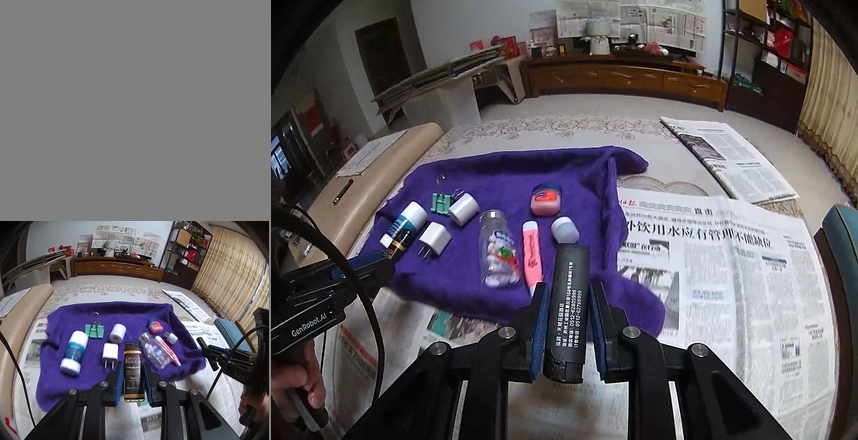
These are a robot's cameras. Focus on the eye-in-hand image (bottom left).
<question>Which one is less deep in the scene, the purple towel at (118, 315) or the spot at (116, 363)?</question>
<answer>spot at (116, 363)</answer>
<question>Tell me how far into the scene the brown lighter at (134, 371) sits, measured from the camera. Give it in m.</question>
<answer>0.114</answer>
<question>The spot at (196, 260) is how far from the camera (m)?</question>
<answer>1.564</answer>
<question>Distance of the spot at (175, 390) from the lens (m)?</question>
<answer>0.067</answer>
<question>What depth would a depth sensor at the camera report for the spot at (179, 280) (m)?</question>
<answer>2.062</answer>
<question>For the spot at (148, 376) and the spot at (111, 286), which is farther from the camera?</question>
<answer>spot at (111, 286)</answer>
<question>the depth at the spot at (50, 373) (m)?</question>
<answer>0.122</answer>
